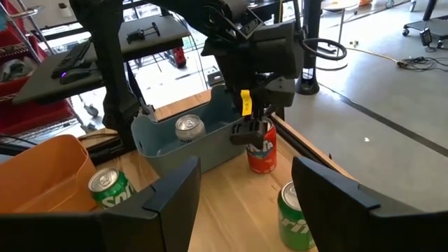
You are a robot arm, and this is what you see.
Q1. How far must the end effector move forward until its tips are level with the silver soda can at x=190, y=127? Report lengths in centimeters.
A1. 37.7

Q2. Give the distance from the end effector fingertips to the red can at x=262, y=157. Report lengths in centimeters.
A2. 38.3

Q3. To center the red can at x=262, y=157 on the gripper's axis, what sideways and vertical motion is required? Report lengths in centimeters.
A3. right 6.0, down 17.7

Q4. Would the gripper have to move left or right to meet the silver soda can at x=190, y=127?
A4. left

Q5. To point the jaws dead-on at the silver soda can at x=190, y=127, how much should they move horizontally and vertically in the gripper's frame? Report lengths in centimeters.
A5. left 9.6, down 12.4

